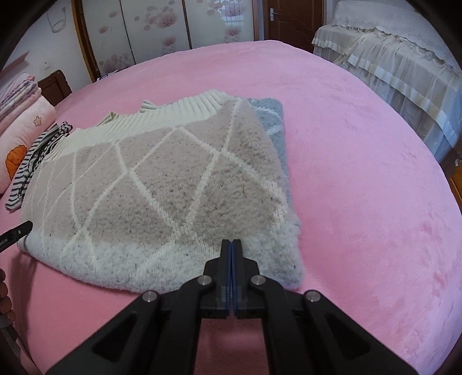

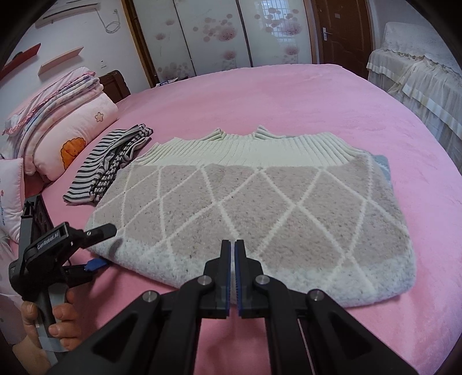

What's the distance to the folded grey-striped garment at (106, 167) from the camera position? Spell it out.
thirty-three centimetres
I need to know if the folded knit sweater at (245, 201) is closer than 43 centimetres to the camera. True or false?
true
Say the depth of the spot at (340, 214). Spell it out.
sixteen centimetres
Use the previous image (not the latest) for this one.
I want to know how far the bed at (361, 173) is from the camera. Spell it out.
fourteen centimetres
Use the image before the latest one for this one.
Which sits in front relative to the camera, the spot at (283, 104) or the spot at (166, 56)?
the spot at (283, 104)
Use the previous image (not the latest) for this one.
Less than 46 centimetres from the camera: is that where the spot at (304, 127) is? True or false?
true
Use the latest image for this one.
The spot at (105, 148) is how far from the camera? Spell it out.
forty-two centimetres
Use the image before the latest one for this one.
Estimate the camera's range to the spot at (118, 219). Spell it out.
eleven centimetres
